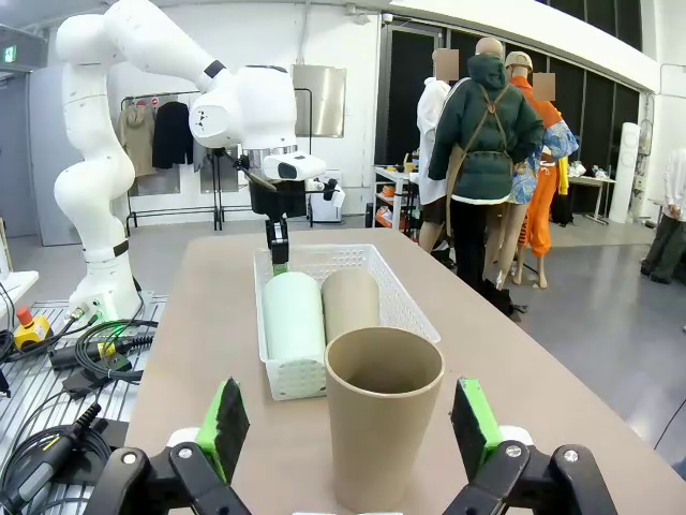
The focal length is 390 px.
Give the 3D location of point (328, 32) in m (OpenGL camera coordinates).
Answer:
(-0.176, 2.593, -3.649)

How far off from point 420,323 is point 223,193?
377.0cm

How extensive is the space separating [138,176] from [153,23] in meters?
3.330

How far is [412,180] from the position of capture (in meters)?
2.877

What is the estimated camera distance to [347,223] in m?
4.184

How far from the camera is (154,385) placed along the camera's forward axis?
1.480 feet

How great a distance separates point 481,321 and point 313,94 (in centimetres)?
377.9

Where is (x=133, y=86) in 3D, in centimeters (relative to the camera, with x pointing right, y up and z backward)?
(-213.5, 189.1, -321.6)

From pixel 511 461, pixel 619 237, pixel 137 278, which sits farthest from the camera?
pixel 619 237

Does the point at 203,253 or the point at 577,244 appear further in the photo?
the point at 577,244

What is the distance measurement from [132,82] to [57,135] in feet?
3.076

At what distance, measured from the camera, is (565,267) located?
3178 mm

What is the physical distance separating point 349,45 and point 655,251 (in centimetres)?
383.9

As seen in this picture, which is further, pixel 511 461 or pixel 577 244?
pixel 577 244

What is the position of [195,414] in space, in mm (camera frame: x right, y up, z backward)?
(-174, -164, -413)

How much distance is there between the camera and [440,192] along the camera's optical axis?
7.381 ft

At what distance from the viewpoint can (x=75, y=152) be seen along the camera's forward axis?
10.019 feet

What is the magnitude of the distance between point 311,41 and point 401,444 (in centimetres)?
428.6

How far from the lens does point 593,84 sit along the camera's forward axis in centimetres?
428.5

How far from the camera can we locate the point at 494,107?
5.682 ft

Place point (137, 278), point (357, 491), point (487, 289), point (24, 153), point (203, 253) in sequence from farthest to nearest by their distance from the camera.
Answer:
point (24, 153), point (137, 278), point (487, 289), point (203, 253), point (357, 491)

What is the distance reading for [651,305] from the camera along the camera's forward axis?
2510 millimetres

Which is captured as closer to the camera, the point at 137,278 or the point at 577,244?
the point at 137,278
